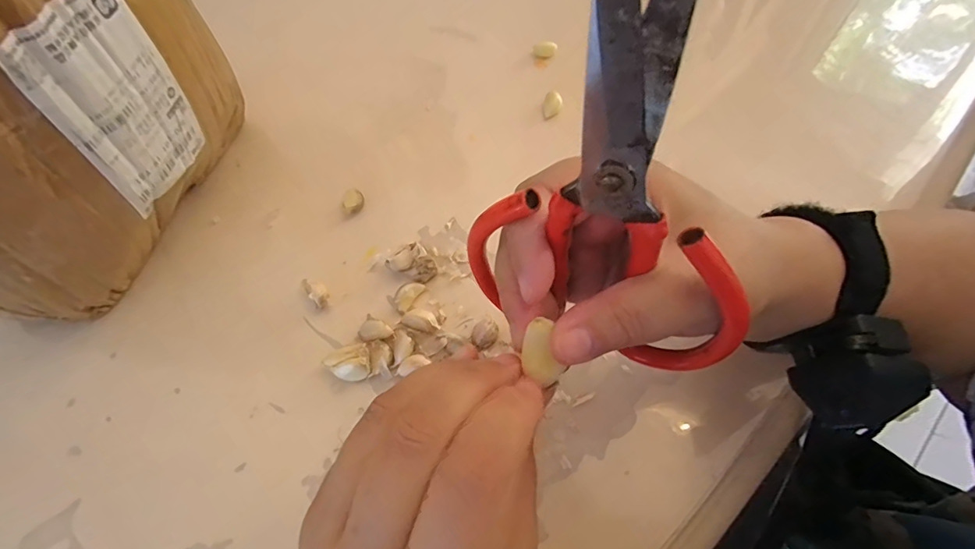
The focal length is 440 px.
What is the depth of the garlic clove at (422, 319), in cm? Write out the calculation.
Endpoints: (402, 316), (440, 327)
Real size ≈ 2.7 cm
Apparent size = √((440 - 402)² + (327 - 316)²) = 40 px
Depth = focal length · real size / apparent size = 440 · 2.7 / 40 = 29.7 cm
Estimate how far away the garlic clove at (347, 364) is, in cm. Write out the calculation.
Endpoints: (323, 362), (370, 362)
Real size ≈ 3.1 cm
Apparent size = 370 - 323 = 47 px
Depth = focal length · real size / apparent size = 440 · 3.1 / 47 = 29.0 cm
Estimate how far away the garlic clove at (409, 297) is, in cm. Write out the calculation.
Endpoints: (421, 283), (398, 312)
Real size ≈ 2.6 cm
Apparent size = √((421 - 398)² + (312 - 283)²) = 37 px
Depth = focal length · real size / apparent size = 440 · 2.6 / 37 = 30.9 cm
